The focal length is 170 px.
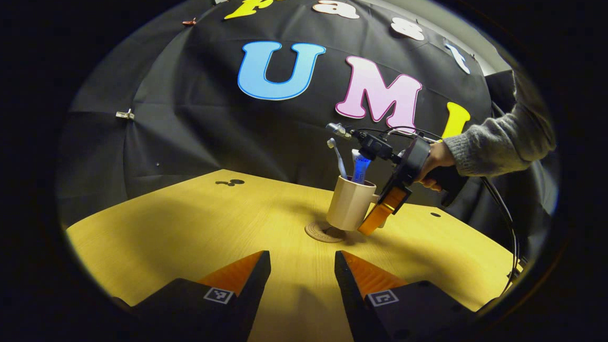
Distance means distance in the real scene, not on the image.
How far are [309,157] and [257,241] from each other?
0.463 meters

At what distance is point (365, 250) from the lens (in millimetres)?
287

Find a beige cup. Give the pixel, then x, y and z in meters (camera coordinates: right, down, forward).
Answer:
(350,202), at (0.085, 0.066, 0.298)

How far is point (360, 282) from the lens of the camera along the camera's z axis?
0.085 metres

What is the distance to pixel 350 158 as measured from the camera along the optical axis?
0.651m

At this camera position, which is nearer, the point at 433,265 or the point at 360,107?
the point at 433,265

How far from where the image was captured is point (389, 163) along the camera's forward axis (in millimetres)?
641

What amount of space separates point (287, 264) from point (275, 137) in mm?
524

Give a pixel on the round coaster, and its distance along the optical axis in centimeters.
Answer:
(321,232), 34.0 centimeters

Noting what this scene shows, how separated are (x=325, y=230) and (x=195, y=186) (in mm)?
403

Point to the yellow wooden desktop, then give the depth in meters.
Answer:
(190, 227), 0.242 meters

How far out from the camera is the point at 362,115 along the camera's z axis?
57.8 centimetres

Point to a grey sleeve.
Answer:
(501, 143)

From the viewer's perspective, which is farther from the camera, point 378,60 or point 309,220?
point 378,60

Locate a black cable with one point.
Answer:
(506, 217)

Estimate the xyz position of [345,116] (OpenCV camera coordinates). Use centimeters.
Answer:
(15.1, -23.1, 58.1)

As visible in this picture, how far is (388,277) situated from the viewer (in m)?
0.085

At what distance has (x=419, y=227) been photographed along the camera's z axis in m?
0.433

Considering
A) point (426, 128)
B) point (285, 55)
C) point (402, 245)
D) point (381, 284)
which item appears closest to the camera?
point (381, 284)

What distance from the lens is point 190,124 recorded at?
0.555 metres

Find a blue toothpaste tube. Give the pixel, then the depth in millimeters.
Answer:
(360, 168), 314 millimeters

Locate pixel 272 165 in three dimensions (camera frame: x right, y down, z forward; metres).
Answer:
(-0.130, -0.025, 0.688)

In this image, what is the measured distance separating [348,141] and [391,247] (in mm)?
456
